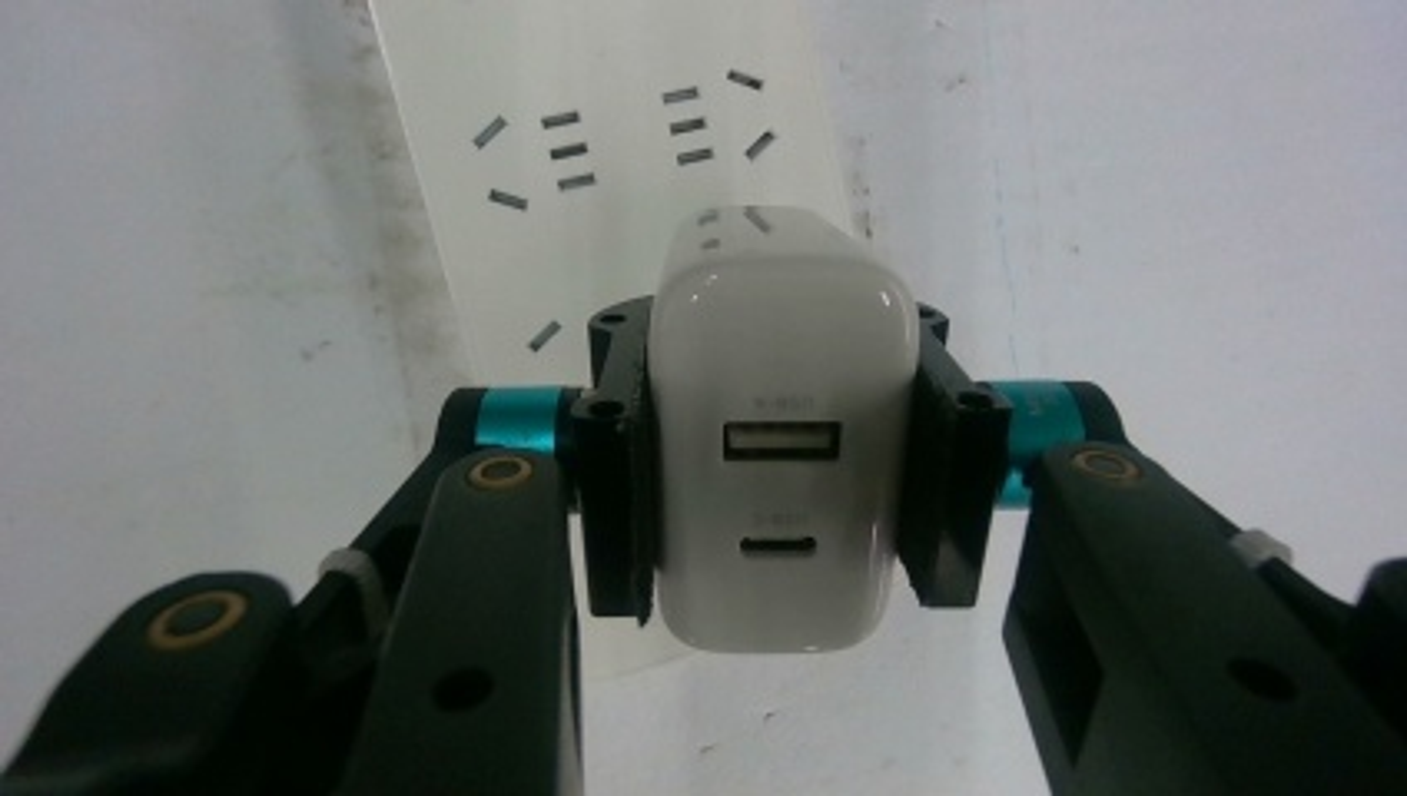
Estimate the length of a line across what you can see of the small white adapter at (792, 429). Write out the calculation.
Actual size ≈ 2.5 cm
Edges: (662, 429), (904, 429)
Size in the image = 904 - 662 = 242 px
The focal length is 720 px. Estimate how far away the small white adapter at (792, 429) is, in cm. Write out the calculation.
Distance = focal length · actual size / size in the image = 720 · 2.5 / 242 = 7.4 cm
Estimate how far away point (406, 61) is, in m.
0.14
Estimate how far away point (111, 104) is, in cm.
15.8
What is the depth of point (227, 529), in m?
0.17
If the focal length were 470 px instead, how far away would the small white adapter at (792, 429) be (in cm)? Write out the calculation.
Distance = focal length · actual size / size in the image = 470 · 2.5 / 242 = 4.9 cm
